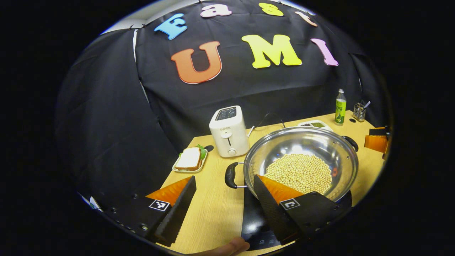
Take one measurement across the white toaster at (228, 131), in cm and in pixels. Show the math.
Physical size ≈ 12.4 cm
Edges: (212, 136), (245, 128)
Size in the image = sqrt((245 - 212)^2 + (136 - 128)^2) = 34 px
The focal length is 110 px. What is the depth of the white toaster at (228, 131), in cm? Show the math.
Depth = focal length * physical size / size in the image = 110 * 12.4 / 34 = 40.1 cm
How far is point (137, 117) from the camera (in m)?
0.56
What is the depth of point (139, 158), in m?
0.56
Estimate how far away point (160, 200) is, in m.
0.07
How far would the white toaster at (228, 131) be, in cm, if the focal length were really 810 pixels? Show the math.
Depth = focal length * physical size / size in the image = 810 * 12.4 / 34 = 295.4 cm
